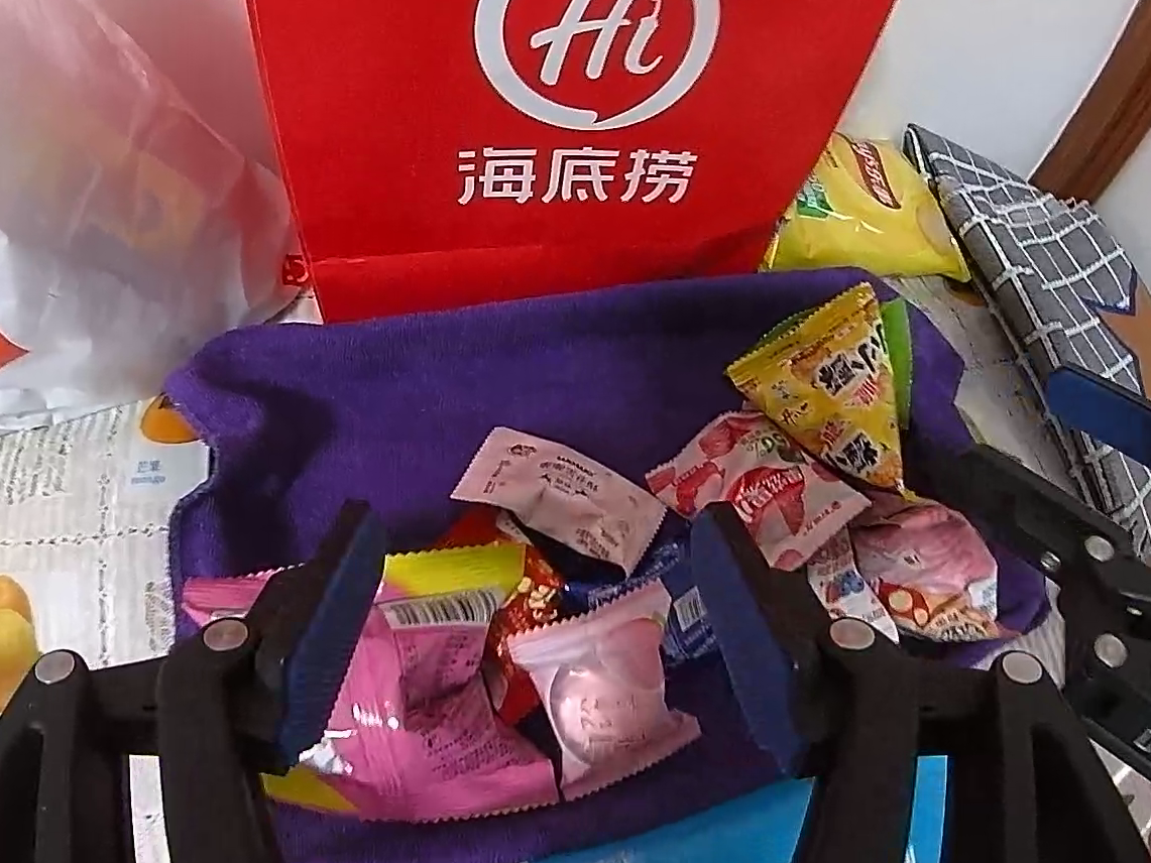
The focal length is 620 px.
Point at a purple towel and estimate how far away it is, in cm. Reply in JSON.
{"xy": [377, 411], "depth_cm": 26.0}
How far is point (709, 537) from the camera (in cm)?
10.7
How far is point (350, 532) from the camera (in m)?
0.103
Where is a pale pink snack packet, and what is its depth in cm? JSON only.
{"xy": [568, 498], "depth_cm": 21.7}
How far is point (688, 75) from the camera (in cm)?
20.2
